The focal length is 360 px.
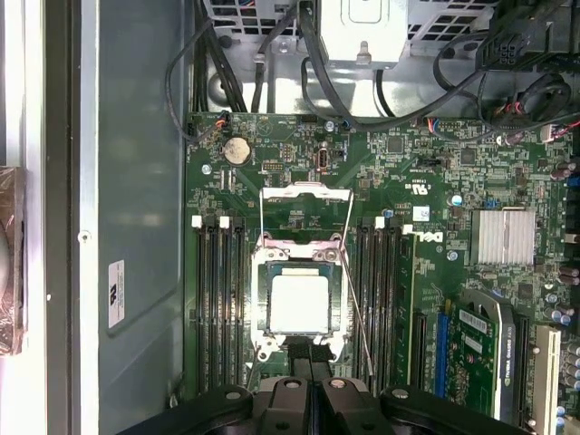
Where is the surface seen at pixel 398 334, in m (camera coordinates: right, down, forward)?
(0.085, 0.089, 0.281)

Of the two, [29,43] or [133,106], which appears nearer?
[133,106]

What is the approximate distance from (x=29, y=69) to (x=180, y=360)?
273 millimetres

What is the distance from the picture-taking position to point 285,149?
11.14 inches

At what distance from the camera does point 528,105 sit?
28.4 cm

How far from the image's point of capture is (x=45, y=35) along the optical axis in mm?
130

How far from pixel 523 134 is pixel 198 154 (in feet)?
0.854

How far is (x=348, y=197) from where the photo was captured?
279 mm

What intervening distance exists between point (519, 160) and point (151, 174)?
0.278 meters

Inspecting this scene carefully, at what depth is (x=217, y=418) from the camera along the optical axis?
0.312 ft

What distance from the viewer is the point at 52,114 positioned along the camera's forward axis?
13.1 centimetres

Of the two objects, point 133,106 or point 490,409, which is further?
point 490,409

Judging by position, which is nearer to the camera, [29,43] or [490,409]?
[490,409]

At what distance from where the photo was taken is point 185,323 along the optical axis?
28.7cm

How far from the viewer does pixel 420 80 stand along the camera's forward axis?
296 millimetres

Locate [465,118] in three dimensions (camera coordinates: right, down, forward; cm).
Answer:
(14.1, -8.3, 28.6)

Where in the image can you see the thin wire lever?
(357, 311)

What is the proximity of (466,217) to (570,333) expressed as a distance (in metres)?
0.128
